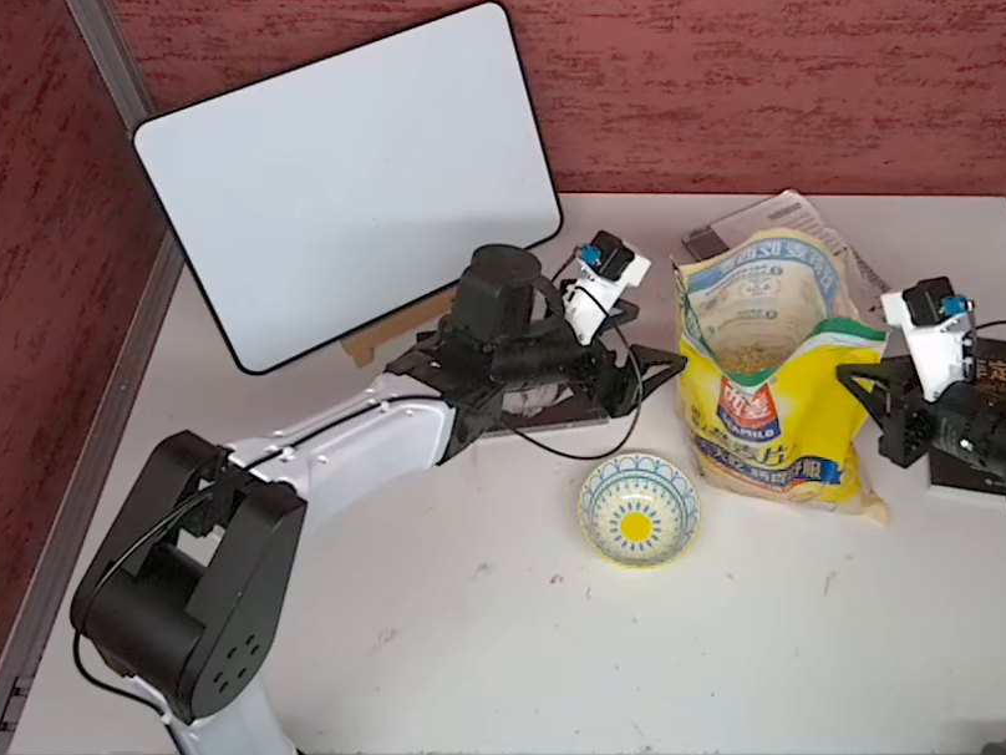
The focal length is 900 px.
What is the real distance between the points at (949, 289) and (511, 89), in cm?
54.5
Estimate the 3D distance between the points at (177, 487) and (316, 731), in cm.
43.5
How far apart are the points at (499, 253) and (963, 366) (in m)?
0.377
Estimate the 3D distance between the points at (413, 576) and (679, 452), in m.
0.308
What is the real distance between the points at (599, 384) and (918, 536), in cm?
42.9
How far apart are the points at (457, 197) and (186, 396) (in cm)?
39.0
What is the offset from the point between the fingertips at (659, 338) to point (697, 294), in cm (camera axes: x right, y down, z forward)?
3.5, -4.1, -0.8
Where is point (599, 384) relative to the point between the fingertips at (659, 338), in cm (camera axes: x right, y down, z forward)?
-5.9, 3.5, -8.1
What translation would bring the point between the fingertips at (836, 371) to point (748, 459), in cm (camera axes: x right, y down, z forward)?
-7.2, 8.5, 3.2
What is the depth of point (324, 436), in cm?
55.9
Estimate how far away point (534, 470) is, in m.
0.972
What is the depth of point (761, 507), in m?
0.934
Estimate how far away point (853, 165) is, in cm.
123.2
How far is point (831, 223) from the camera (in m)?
1.195
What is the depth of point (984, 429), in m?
0.685
